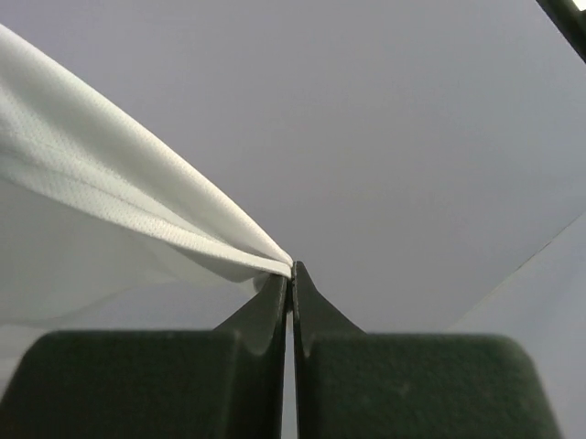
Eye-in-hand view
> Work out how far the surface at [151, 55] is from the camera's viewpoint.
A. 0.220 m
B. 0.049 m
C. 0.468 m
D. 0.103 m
C.
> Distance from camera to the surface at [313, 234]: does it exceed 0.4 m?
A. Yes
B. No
A.
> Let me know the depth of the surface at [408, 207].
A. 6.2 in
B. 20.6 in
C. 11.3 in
B.
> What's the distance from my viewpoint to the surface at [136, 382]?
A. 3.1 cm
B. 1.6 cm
A.
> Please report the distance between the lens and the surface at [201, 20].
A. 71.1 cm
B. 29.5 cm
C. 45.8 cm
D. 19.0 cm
C.
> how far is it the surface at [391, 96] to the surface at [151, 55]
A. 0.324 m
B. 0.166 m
A.
